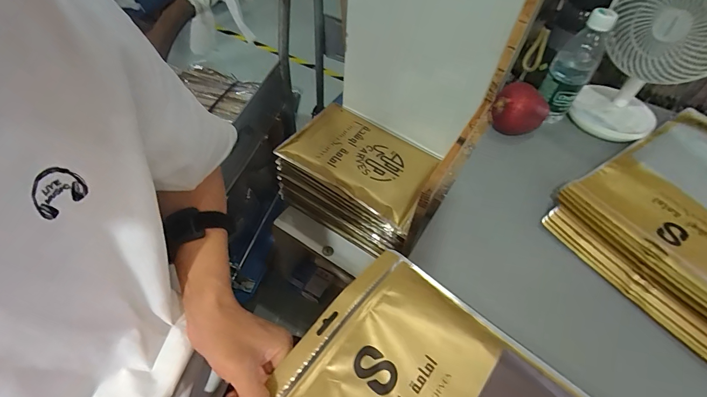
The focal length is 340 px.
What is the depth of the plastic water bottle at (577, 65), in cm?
53.8
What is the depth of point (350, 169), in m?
0.78
